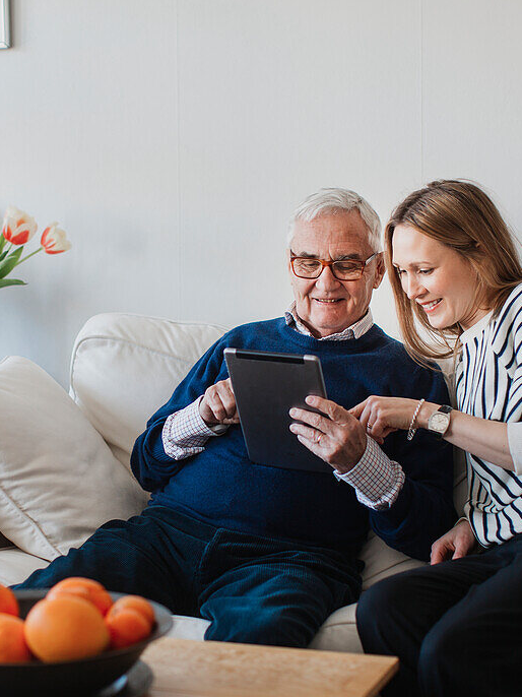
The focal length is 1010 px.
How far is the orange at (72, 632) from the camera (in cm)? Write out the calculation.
Opposite edges: (24, 628), (107, 629)
Real size: about 8.0 cm
Apparent size = sqrt((107 - 24)^2 + (629 - 628)^2) = 83 px
Depth = focal length * real size / apparent size = 1010 * 8.0 / 83 = 97.3 cm
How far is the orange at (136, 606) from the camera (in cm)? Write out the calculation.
Opposite edges: (108, 610), (156, 622)
Real size: about 5.1 cm
Apparent size = sqrt((156 - 108)^2 + (622 - 610)^2) = 49 px
Depth = focal length * real size / apparent size = 1010 * 5.1 / 49 = 105.1 cm
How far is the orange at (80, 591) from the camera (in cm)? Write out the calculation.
Opposite edges: (51, 588), (112, 606)
Real size: about 6.7 cm
Apparent size = sqrt((112 - 51)^2 + (606 - 588)^2) = 64 px
Depth = focal length * real size / apparent size = 1010 * 6.7 / 64 = 105.7 cm
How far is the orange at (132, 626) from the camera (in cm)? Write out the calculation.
Opposite edges: (105, 624), (153, 624)
Real size: about 4.8 cm
Apparent size = 153 - 105 = 48 px
Depth = focal length * real size / apparent size = 1010 * 4.8 / 48 = 101.0 cm
